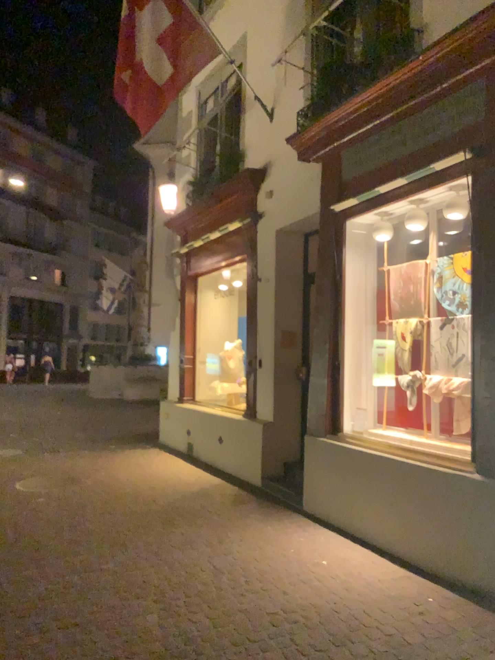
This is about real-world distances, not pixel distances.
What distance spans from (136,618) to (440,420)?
2.57 m

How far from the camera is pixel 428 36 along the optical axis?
4.33 m

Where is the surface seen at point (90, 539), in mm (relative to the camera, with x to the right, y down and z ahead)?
(-1233, 1704, 4371)

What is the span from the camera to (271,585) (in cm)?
352

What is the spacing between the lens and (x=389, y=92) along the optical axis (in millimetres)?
4355

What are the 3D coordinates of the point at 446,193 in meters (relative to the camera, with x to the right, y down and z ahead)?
(1.50, -0.97, 4.15)

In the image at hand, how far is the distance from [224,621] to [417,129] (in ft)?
12.0

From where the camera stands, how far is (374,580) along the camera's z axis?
3588 mm

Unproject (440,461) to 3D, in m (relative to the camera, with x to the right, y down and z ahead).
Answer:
(1.34, 0.96, 3.82)

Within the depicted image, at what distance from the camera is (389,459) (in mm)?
4125

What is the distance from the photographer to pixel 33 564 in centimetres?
391

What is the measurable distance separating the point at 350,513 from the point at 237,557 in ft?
3.49

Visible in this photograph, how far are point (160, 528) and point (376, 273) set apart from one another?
288 centimetres

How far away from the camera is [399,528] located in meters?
3.99

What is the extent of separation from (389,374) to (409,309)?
615mm

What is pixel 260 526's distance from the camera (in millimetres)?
4590

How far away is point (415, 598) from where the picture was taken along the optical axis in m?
3.34

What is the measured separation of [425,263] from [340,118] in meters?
1.57
